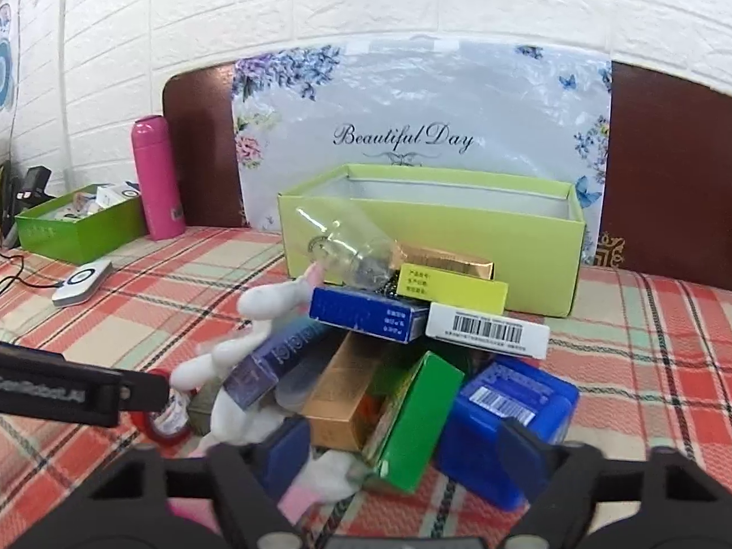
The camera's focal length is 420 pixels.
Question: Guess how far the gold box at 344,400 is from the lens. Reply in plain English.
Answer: Depth: 212 millimetres.

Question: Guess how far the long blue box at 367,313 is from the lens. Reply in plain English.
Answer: Depth: 213 millimetres.

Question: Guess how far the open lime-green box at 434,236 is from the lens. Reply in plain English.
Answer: Depth: 341 millimetres.

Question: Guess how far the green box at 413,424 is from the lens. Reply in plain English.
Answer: Depth: 170 millimetres.

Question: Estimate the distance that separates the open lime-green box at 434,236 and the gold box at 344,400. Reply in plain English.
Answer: Around 178 millimetres.

